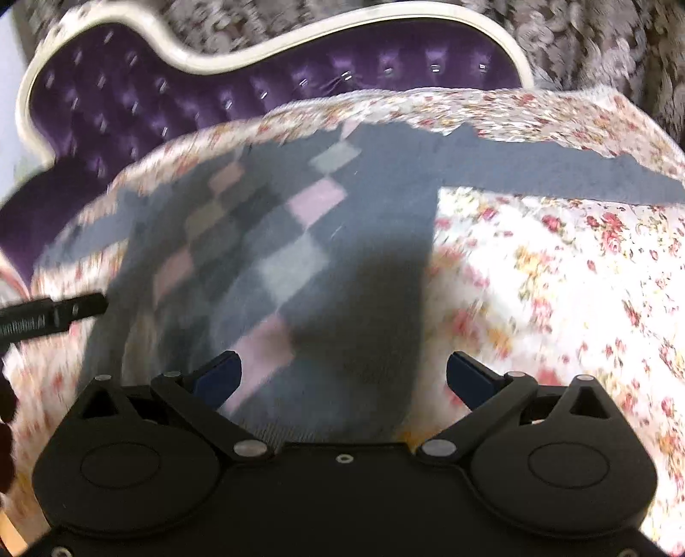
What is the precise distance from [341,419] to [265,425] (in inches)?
1.85

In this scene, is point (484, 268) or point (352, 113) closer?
point (484, 268)

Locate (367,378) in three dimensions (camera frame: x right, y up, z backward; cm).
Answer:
(1.2, -5.9, -18.6)

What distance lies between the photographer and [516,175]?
295 millimetres

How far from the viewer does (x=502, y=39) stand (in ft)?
1.461

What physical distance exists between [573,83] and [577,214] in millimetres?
524

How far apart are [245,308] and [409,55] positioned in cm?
55.5

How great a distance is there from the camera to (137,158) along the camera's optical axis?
0.643 meters

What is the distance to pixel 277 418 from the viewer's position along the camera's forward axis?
0.176 metres

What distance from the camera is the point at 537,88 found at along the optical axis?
1.689 ft

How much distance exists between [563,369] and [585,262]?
10.9 centimetres

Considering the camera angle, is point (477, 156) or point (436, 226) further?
point (477, 156)

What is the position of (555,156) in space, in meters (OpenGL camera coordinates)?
(0.251, 0.149, -0.303)

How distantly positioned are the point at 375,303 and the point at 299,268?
7.5cm

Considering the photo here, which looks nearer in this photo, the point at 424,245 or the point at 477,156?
the point at 424,245

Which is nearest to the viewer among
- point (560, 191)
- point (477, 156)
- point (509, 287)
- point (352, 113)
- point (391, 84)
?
point (509, 287)

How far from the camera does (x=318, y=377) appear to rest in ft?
0.628

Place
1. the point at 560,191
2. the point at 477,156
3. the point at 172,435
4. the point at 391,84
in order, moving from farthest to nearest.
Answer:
1. the point at 391,84
2. the point at 477,156
3. the point at 560,191
4. the point at 172,435

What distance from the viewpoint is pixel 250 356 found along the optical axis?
0.210 meters

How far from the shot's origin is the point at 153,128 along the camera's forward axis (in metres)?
0.611

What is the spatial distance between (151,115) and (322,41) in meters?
0.437

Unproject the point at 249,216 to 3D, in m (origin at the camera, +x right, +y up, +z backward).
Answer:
(-0.105, 0.069, -0.330)

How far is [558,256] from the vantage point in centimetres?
23.9
